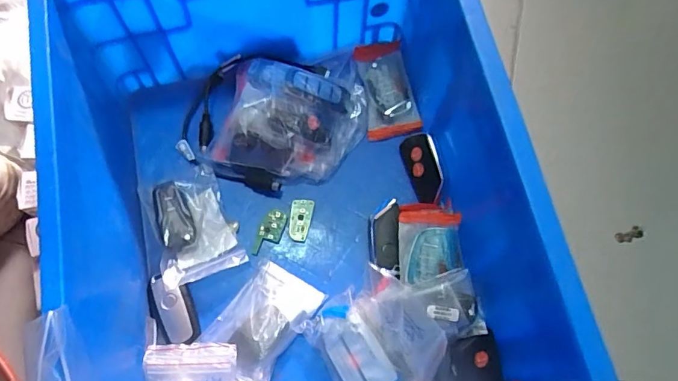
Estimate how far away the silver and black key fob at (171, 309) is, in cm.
43.7
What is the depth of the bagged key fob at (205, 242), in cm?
45.5
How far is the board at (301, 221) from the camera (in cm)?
46.4
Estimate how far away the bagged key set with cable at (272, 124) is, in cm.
47.3
